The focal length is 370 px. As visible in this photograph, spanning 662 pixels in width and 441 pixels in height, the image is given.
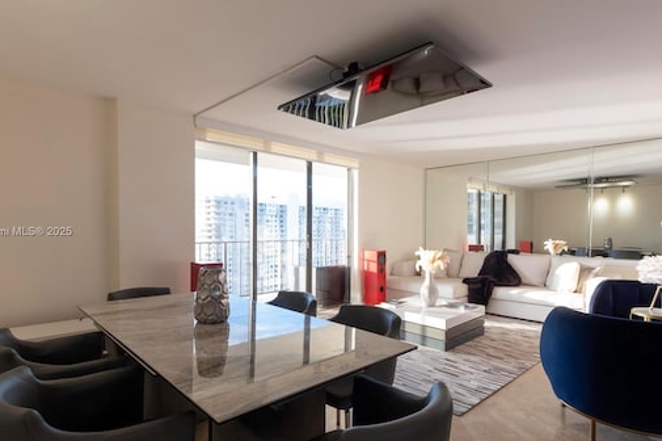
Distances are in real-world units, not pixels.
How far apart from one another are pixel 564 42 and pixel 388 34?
3.68ft

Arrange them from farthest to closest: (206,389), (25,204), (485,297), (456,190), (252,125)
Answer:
1. (456,190)
2. (485,297)
3. (252,125)
4. (25,204)
5. (206,389)

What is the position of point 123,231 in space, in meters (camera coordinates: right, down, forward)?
(-1.96, 0.11, 3.42)

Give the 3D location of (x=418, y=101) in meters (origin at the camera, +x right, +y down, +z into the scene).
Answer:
(0.64, -0.87, 2.73)

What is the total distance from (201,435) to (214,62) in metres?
2.47

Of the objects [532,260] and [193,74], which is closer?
[193,74]

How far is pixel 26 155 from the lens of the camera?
3024 mm

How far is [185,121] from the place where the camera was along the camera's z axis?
3.87 m

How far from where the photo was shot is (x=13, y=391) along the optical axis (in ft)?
3.84

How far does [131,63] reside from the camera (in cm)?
266

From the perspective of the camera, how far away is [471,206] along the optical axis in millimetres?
6504

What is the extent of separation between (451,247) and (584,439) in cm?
465

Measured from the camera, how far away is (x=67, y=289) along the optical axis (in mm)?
3206

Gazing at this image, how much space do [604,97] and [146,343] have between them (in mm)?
3976

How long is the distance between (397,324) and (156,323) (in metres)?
1.26

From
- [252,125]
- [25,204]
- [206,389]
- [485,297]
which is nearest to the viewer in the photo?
[206,389]

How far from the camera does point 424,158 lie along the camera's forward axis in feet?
19.8

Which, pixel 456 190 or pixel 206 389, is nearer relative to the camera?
pixel 206 389

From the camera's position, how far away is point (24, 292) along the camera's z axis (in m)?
2.99

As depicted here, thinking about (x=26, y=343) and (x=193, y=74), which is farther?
(x=193, y=74)

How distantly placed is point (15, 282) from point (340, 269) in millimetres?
4020

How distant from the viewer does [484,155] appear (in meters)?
5.81

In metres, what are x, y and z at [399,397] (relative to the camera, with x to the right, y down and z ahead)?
(0.25, 0.65, 1.34)
